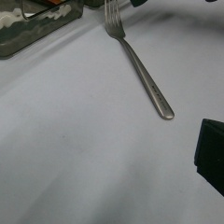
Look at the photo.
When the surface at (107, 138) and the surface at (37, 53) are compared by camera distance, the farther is the surface at (37, 53).
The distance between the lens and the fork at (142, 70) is 21.9 cm.
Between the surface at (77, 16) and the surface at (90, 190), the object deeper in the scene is the surface at (77, 16).
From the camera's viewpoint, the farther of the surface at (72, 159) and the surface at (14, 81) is the surface at (14, 81).
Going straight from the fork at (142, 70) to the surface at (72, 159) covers 12.4 cm.
